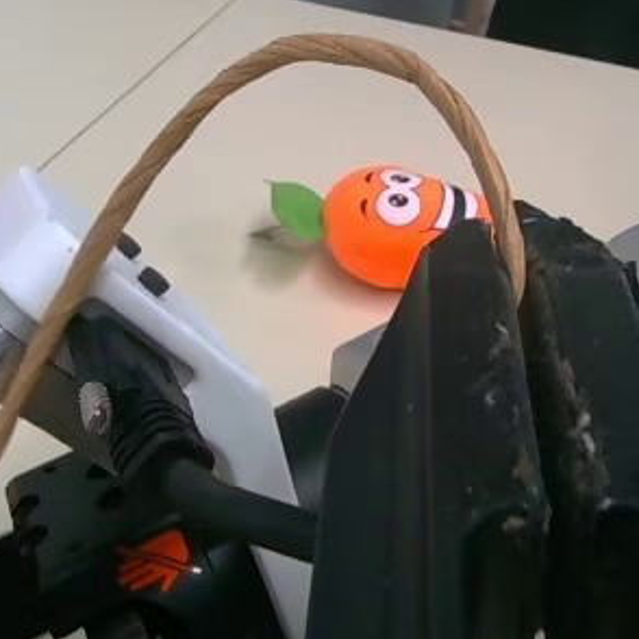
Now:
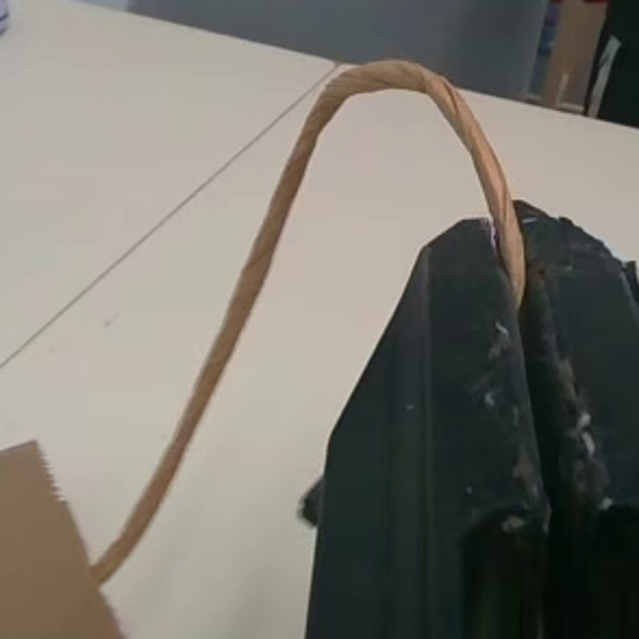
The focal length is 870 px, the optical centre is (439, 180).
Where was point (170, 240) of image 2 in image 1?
[54, 184]
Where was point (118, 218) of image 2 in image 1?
out of view
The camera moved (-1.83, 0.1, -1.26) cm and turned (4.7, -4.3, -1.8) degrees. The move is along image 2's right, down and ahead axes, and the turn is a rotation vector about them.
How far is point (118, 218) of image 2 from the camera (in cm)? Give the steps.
Same point in image 1: out of view, so can't triangulate
Depth by eye ≈ 46.4 cm
